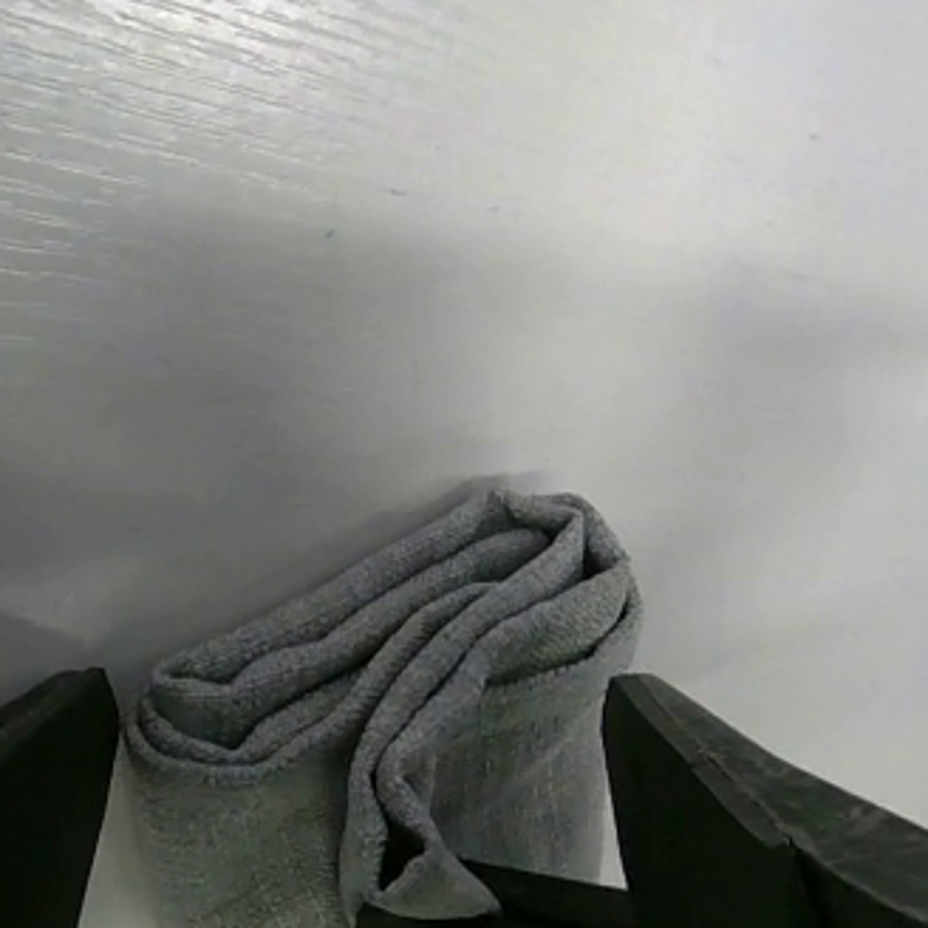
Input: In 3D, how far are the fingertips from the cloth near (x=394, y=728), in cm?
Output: 2.0 cm.
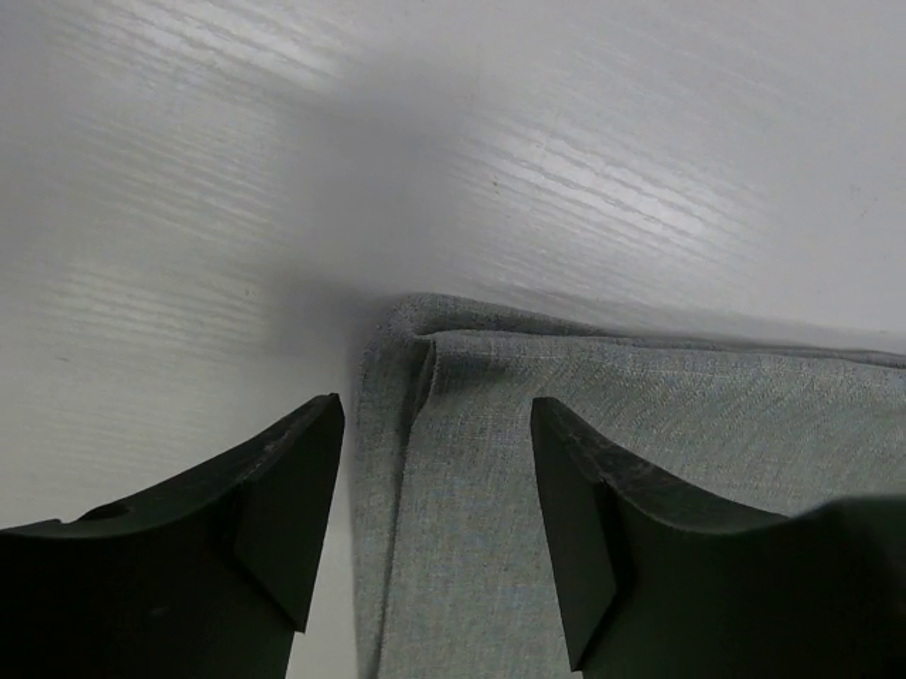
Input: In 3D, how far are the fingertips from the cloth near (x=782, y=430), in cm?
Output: 13.5 cm.
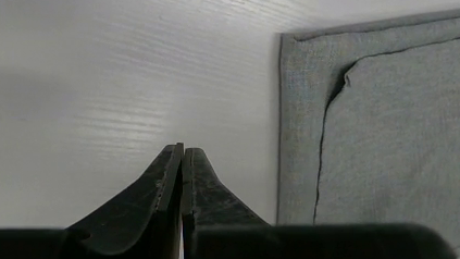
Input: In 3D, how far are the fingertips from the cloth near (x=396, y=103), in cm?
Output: 22.4 cm.
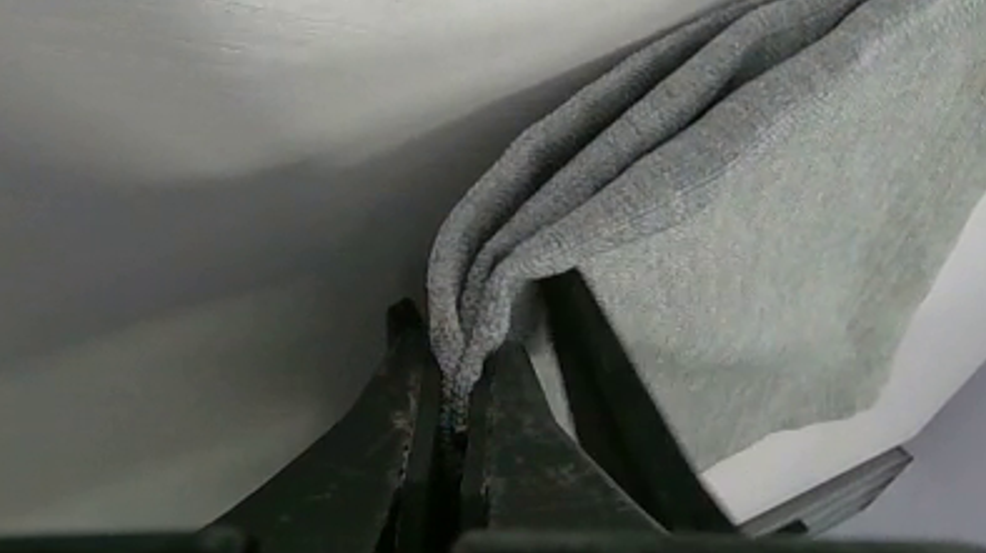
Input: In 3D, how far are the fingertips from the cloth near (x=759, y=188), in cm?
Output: 9.5 cm.
